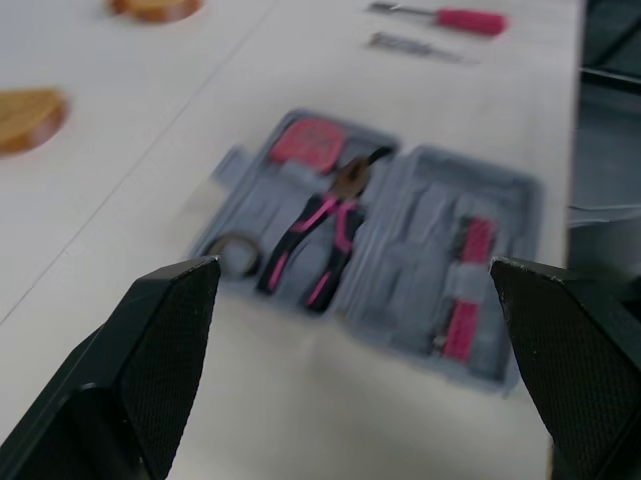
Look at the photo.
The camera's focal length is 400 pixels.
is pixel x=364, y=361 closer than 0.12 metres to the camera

no

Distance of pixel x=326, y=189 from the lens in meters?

roughly 0.349 metres

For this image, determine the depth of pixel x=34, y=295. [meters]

roughly 0.306 metres

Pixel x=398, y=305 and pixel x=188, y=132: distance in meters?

roughly 0.272 metres

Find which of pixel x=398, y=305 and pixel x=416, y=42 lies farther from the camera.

pixel x=416, y=42

